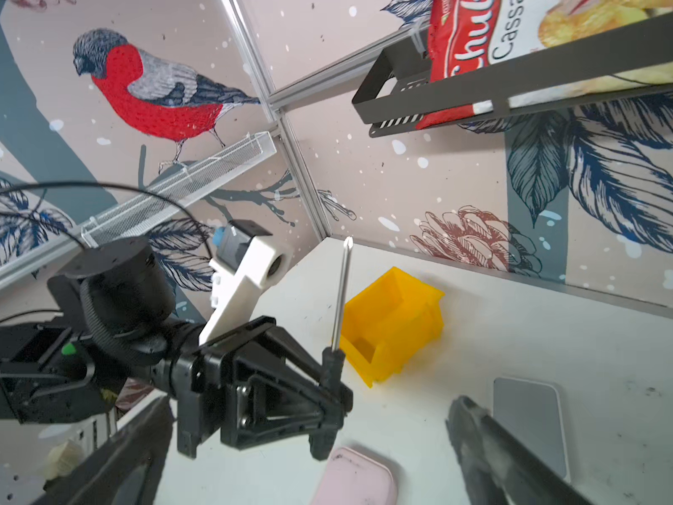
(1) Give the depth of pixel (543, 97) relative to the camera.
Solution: 289 mm
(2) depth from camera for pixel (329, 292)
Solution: 705 mm
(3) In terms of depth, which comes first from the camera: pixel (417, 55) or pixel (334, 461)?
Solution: pixel (334, 461)
